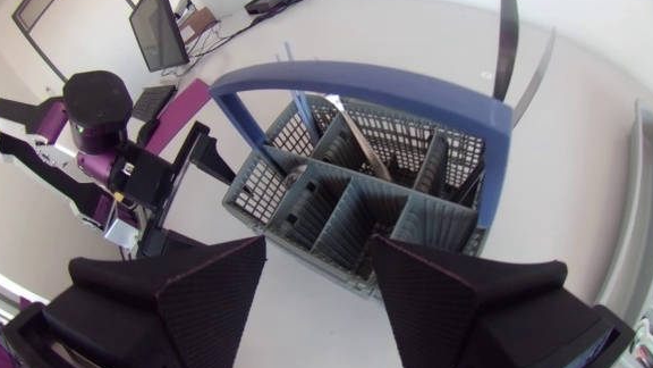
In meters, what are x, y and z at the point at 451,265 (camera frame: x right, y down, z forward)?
(0.035, 0.023, 0.064)

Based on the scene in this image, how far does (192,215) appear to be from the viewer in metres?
0.42

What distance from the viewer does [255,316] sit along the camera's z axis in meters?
0.29

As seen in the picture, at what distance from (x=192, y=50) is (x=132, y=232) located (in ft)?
3.59

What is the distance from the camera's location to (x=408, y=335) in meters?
0.08

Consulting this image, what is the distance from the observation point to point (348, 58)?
1.615ft

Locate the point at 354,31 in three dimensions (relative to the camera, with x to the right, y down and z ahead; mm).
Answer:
(69, -370, 548)

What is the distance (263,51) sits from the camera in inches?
26.41

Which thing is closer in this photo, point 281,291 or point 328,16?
point 281,291

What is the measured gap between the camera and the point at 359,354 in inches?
8.98

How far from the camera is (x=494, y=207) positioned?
133mm

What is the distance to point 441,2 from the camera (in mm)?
503

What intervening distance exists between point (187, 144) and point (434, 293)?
0.26m

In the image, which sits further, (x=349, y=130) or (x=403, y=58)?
(x=403, y=58)

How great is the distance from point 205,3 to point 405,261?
2.35m

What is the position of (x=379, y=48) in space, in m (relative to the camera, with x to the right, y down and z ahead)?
(0.111, -0.280, 0.475)

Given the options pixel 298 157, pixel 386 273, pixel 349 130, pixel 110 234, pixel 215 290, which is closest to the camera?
pixel 215 290

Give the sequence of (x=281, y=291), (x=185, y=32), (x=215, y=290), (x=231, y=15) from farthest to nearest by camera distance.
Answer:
(x=185, y=32) > (x=231, y=15) > (x=281, y=291) > (x=215, y=290)

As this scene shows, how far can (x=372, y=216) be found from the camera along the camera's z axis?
0.857 ft

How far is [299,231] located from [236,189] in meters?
0.08

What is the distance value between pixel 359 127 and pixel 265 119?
278 millimetres

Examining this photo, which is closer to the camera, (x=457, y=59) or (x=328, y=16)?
(x=457, y=59)

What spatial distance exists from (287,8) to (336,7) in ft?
0.94
